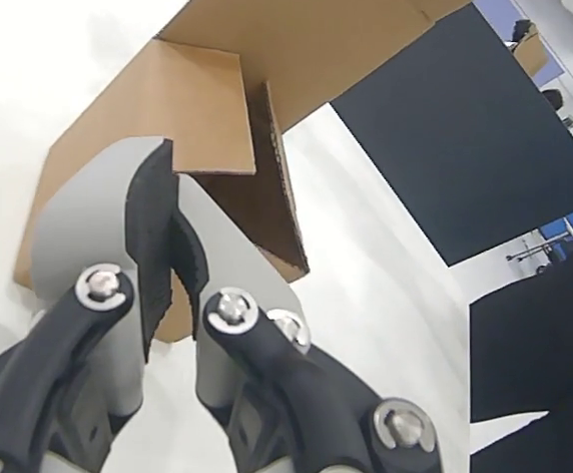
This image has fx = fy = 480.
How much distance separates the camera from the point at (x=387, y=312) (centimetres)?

43.9 centimetres

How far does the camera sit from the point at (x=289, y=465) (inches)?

2.7 inches

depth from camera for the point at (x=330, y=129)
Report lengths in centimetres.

59.2 centimetres

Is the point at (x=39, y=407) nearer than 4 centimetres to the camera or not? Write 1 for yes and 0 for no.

0

